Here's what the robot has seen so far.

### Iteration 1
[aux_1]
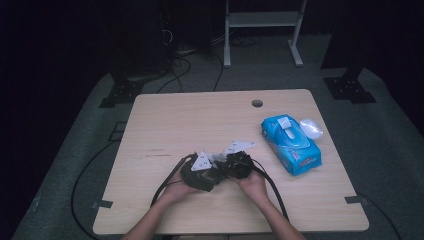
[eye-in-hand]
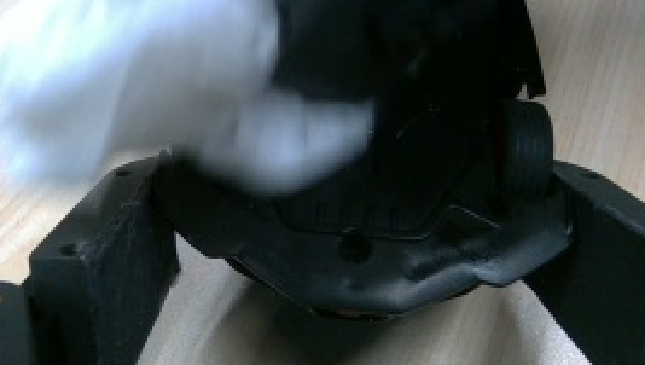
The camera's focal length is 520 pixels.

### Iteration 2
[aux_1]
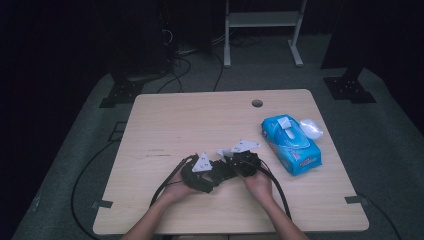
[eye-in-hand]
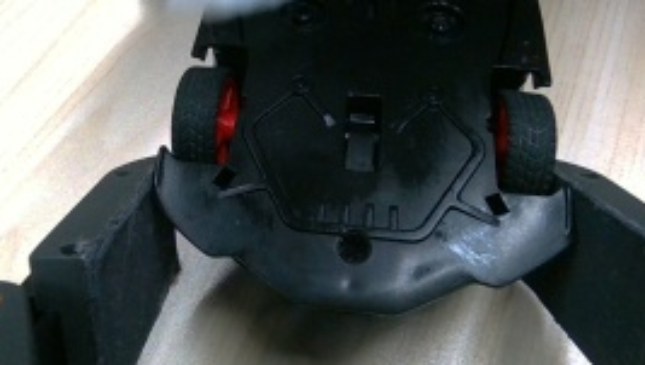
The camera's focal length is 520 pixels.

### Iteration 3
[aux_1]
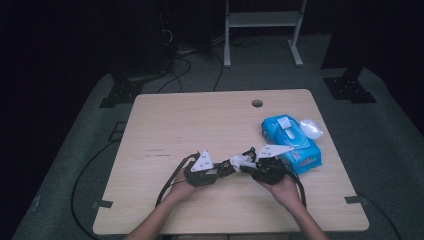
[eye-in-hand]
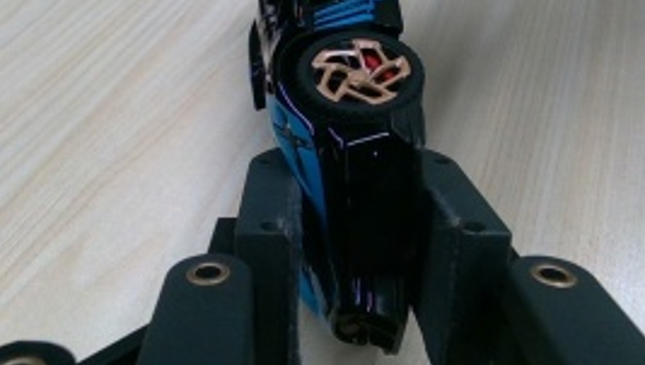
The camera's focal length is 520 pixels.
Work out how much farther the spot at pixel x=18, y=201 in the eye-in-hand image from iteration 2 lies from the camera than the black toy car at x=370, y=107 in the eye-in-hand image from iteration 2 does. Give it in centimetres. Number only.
4.6
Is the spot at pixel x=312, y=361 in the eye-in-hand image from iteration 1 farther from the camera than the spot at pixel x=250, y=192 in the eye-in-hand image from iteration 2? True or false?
true
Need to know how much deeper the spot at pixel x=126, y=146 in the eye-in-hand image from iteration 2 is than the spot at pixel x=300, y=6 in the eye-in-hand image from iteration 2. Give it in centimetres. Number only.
4.7
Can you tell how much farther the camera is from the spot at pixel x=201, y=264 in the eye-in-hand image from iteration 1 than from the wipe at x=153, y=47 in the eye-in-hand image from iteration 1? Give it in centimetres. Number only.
7.4
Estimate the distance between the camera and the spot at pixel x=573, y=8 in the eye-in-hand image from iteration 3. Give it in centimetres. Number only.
20.1
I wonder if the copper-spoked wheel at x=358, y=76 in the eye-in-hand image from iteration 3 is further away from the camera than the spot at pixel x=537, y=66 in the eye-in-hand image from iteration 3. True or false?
false
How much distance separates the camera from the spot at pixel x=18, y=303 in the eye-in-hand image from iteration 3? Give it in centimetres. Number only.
13.7
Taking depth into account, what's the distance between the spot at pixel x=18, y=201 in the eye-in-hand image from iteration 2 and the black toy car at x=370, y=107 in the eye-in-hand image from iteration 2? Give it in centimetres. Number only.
9.7
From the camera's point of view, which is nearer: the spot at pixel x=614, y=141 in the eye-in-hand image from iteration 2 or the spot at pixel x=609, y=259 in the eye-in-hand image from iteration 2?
spot at pixel x=609, y=259 in the eye-in-hand image from iteration 2
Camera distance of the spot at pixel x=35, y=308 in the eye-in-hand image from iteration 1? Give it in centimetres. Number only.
6.4
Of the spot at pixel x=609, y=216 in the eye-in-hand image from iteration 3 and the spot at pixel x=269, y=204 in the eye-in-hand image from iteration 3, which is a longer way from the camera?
spot at pixel x=609, y=216 in the eye-in-hand image from iteration 3
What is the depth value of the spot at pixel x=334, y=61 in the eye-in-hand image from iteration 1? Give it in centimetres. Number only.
6.6
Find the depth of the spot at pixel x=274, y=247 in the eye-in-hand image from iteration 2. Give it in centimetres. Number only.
7.6
